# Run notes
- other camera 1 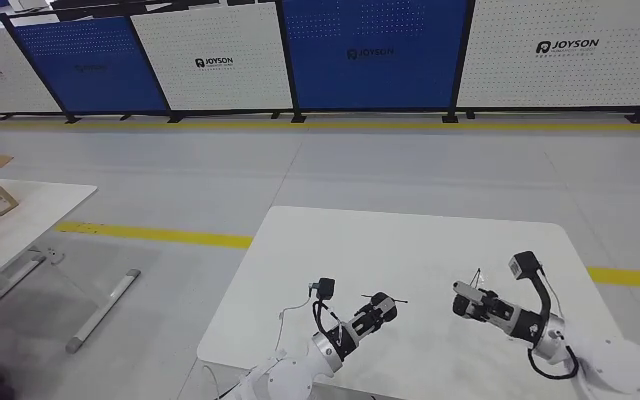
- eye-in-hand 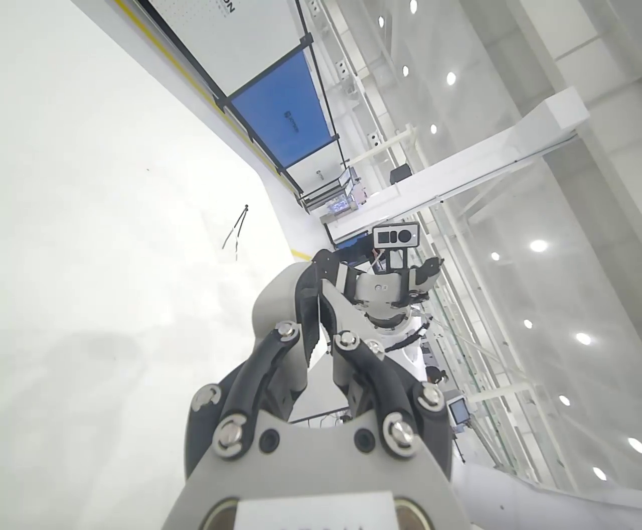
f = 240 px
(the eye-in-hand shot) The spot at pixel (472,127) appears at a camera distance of 330.9 cm.
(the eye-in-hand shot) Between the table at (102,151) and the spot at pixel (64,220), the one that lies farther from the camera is the table at (102,151).
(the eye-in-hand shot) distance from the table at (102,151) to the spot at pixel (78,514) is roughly 30.4 cm
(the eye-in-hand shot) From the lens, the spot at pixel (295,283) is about 10.8 cm away.
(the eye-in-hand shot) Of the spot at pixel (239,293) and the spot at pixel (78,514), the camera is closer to the spot at pixel (78,514).
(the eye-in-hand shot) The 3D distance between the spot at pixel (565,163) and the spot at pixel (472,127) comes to 131.9 cm.
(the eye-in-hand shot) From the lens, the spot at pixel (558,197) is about 269.6 cm away.
